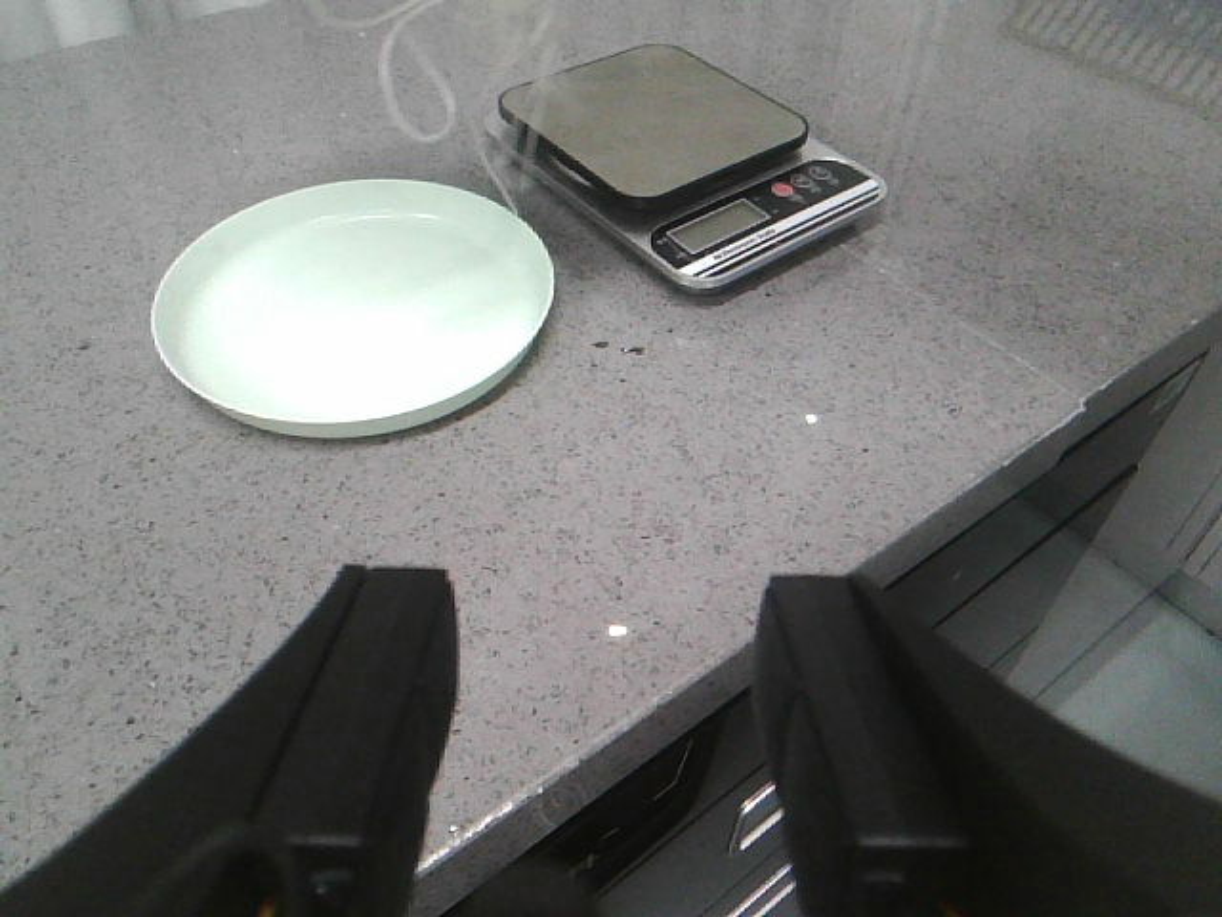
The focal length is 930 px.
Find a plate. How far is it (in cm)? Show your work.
Position in the image: (340, 310)
Edge pixels: (153, 308), (548, 308)
Size in the image = 548 - 153 = 395 px
True size ≈ 17.9 cm
Depth = focal length · true size / size in the image = 930 · 17.9 / 395 = 42.1 cm
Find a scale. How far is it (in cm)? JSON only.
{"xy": [697, 170], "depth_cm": 49.1}
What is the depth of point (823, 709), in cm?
9.0
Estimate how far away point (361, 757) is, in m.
0.081
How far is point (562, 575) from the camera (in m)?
0.353
